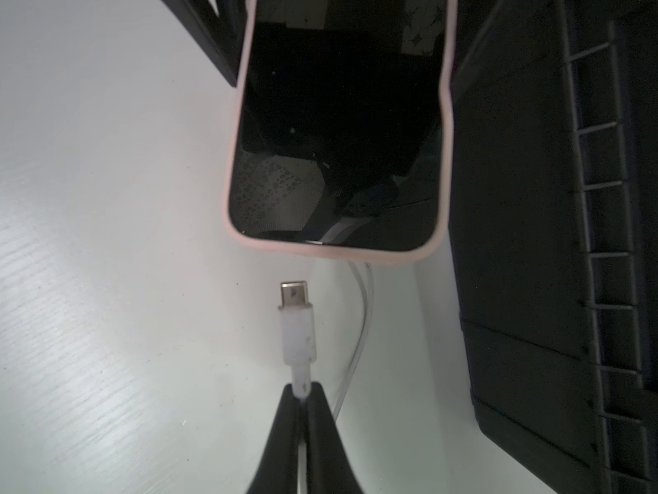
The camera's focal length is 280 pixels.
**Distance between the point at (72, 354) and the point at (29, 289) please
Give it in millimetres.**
Approximately 38 millimetres

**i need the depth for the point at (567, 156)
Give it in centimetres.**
Approximately 16.2 centimetres

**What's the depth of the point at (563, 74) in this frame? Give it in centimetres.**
Approximately 15.1 centimetres

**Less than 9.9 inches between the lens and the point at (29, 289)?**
Yes

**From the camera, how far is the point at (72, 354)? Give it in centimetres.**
Approximately 13.5 centimetres

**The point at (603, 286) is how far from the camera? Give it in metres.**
Approximately 0.163 metres

